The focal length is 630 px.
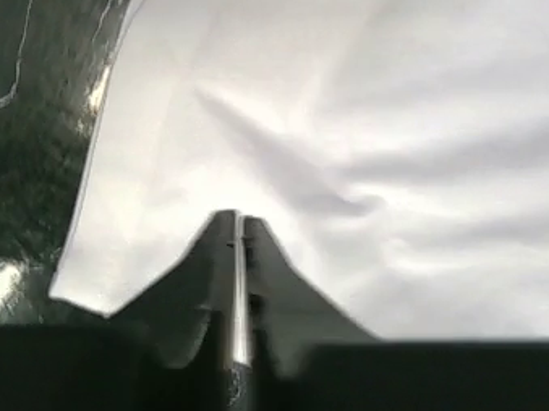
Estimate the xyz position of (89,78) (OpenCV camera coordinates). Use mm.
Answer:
(-62, -43, 207)

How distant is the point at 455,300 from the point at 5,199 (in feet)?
0.557

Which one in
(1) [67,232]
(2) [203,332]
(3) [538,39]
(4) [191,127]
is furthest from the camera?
(1) [67,232]

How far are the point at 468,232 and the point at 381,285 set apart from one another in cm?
3.6

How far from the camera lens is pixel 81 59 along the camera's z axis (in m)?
0.205

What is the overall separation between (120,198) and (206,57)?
0.063 m

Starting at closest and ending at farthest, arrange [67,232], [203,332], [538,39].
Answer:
[203,332], [538,39], [67,232]

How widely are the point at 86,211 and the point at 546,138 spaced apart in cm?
16.0

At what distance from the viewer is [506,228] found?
21.5 centimetres

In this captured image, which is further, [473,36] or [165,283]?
[473,36]

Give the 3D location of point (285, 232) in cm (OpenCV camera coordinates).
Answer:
(0.4, 0.9, 22.4)

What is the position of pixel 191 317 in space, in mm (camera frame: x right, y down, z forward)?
(-11, 15, 87)

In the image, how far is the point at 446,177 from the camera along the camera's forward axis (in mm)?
208

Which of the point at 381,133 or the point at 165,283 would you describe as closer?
the point at 165,283

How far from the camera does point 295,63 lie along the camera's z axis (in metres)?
0.197

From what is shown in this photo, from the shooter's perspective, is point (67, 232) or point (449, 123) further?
point (67, 232)

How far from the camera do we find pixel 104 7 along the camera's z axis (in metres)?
0.195

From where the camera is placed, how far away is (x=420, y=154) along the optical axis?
0.674ft

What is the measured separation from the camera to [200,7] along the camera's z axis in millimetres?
191

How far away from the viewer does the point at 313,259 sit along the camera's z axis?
228 millimetres

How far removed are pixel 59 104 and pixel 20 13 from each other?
33 mm

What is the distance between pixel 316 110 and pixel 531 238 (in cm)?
8.4

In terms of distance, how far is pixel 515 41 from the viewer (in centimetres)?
18.6
